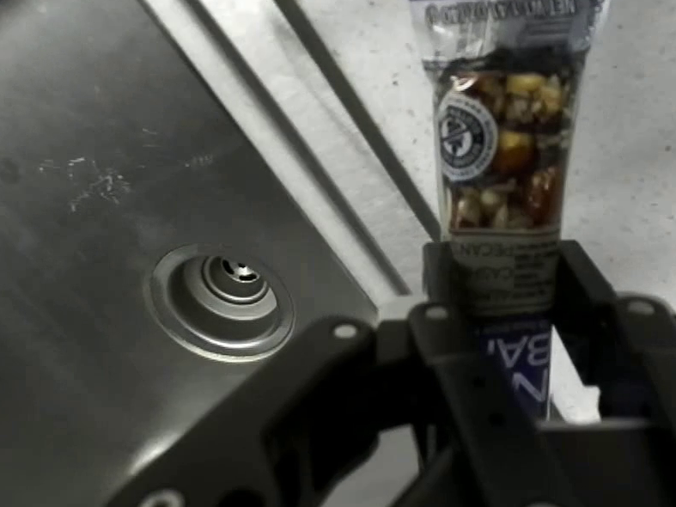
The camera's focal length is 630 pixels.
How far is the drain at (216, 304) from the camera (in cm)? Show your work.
True size ≈ 11.5 cm
Edges: (147, 287), (291, 324)
Apparent size = √((291 − 147)² + (324 − 287)²) = 149 px
Distance from the camera = focal length × true size ÷ apparent size = 630 × 11.5 ÷ 149 = 48.6 cm
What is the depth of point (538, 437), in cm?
8.3
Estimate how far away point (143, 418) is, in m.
0.546
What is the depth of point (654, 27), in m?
0.217
